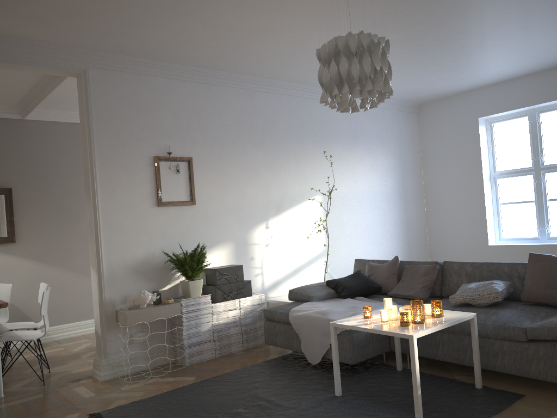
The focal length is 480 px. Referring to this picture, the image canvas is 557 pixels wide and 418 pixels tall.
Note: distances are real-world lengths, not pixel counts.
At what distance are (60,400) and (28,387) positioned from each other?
1.97ft

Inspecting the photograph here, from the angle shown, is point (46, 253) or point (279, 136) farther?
point (46, 253)

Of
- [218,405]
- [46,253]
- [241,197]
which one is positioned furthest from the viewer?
[46,253]

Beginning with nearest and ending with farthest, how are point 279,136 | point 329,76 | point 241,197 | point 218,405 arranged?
point 329,76 → point 218,405 → point 241,197 → point 279,136

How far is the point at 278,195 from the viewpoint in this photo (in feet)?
17.7

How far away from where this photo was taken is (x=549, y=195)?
239 inches

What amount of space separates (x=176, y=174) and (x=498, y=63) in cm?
374

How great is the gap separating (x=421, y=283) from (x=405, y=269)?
311 millimetres

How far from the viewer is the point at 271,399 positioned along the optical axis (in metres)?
3.31

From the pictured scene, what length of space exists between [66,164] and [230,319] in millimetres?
3077

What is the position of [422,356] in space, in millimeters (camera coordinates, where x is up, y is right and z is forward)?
(-1072, 1105, 3705)

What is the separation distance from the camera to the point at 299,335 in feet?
13.4

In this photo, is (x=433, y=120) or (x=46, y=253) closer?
(x=46, y=253)

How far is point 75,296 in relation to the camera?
6003mm

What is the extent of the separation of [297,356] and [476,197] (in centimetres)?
370

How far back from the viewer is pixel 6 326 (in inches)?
181

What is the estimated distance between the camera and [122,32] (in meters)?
3.78

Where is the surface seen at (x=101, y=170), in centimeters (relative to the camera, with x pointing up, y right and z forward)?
(40, -153, 417)

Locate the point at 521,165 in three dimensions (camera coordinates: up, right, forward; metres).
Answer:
(0.67, 3.18, 6.33)

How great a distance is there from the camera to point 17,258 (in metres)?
5.62

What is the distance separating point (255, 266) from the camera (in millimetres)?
5150

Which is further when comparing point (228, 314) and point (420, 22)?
point (228, 314)

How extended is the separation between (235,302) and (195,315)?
45 centimetres
